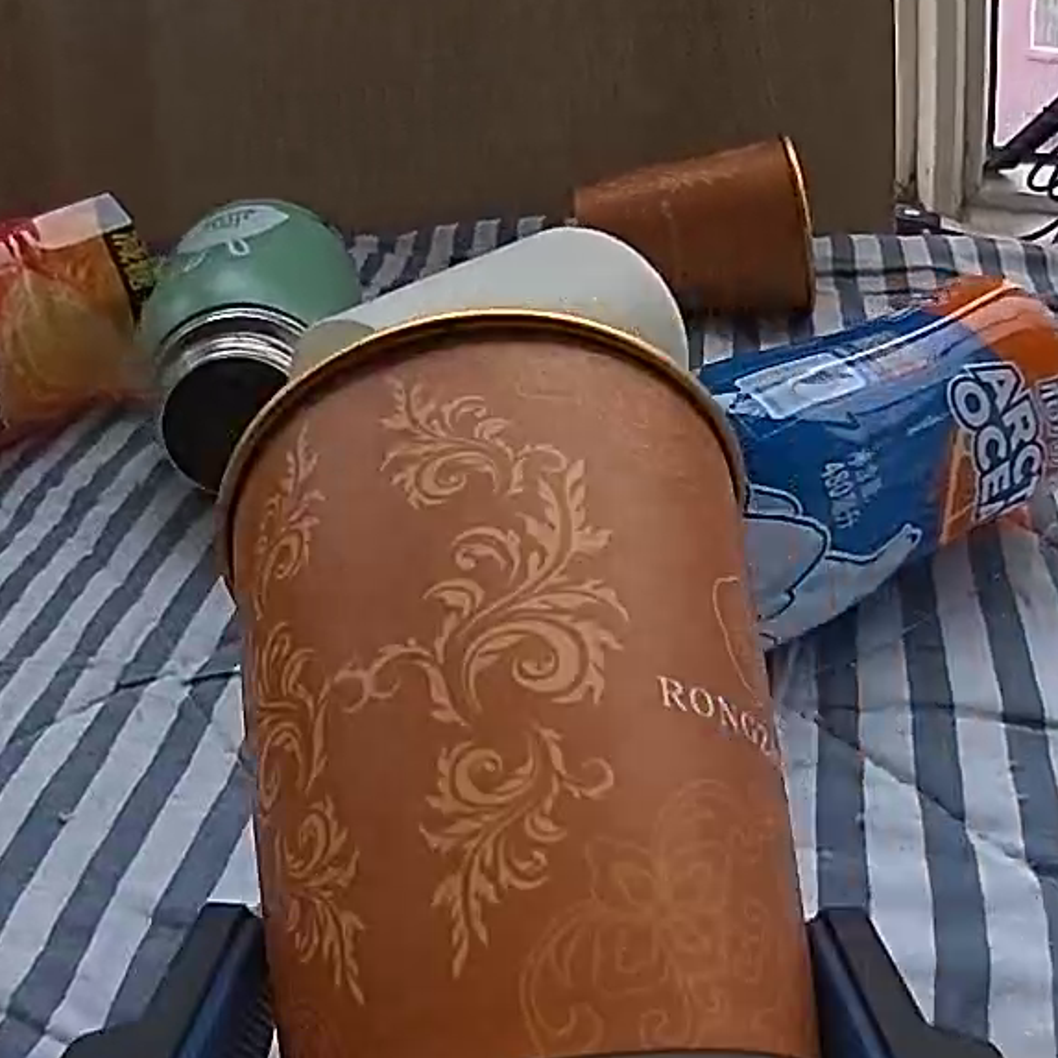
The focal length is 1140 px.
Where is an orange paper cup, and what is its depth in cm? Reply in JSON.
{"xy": [538, 955], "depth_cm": 8.8}
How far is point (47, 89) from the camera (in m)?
0.556
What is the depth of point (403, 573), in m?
0.107
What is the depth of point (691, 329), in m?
0.416
